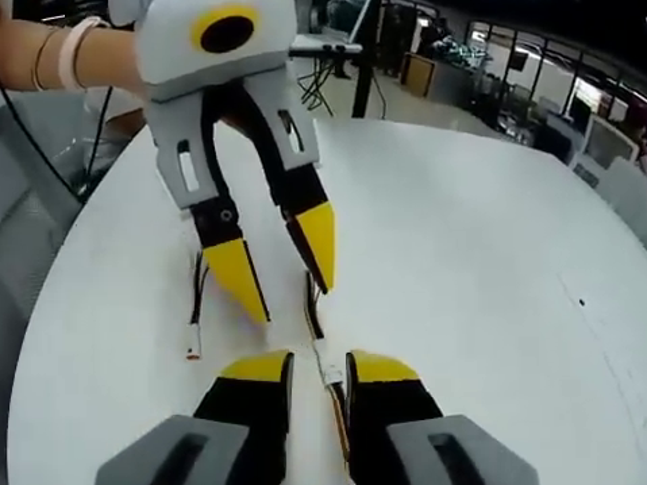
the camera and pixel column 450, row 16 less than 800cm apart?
yes
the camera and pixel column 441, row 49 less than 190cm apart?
no
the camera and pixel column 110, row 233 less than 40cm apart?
yes
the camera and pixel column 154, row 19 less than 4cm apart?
no
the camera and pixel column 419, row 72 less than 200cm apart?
no
